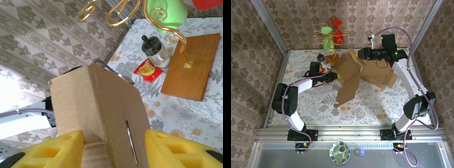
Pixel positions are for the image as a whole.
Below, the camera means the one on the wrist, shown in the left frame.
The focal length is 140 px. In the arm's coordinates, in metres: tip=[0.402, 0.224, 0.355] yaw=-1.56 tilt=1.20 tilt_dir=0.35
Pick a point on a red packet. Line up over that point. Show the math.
Red packet: pixel (148, 69)
Spot straight below the gripper: (114, 135)
Offset right in the image ≈ -0.081 m, after correcting for the viewing angle (in raw pixels, the point is right of the landing spot)
Offset up in the image ≈ 0.314 m
Image right, in the arm's axes = (cos(yaw), sin(yaw)) = (cos(-1.56), sin(-1.56)) = (0.011, -1.000)
Image up, in the arm's axes = (-sin(yaw), cos(yaw)) = (1.000, 0.011)
Move = offset right × image right + offset up × image up = -0.081 × (0.011, -1.000) + 0.314 × (1.000, 0.011) = (0.313, 0.084) m
New position = tip + move = (0.402, 0.224) + (0.313, 0.084) = (0.715, 0.308) m
Distance to move = √(0.313² + 0.084²) = 0.324 m
Lined up to begin with (within 0.02 m)? 0.324 ≥ 0.02, so no
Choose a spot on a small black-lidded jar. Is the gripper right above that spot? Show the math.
Small black-lidded jar: pixel (155, 50)
Spot straight below the gripper: (114, 135)
Offset right in the image ≈ -0.019 m, after correcting for the viewing angle (in raw pixels, the point is right of the landing spot)
Offset up in the image ≈ 0.309 m
Image right, in the arm's axes = (cos(yaw), sin(yaw)) = (cos(-1.56), sin(-1.56)) = (0.011, -1.000)
Image up, in the arm's axes = (-sin(yaw), cos(yaw)) = (1.000, 0.011)
Move = offset right × image right + offset up × image up = -0.019 × (0.011, -1.000) + 0.309 × (1.000, 0.011) = (0.309, 0.022) m
New position = tip + move = (0.402, 0.224) + (0.309, 0.022) = (0.711, 0.246) m
Distance to move = √(0.309² + 0.022²) = 0.310 m
Lined up (within 0.02 m)? 0.310 ≥ 0.02, so no
